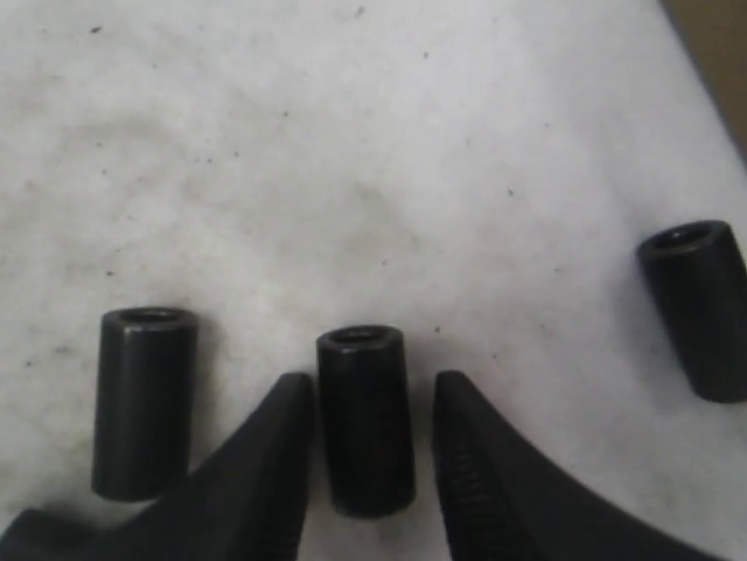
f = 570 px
What's the real length of the sleeve, longest dimension?
Answer:
0.036 m.
Estimate the distance that separates the sleeve at (364, 444) and the table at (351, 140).
Answer:
0.060 m.
What's the range from the camera to the sleeve?
Answer:
0.105 m.
Width of the sleeve please.
Answer:
0.017 m.
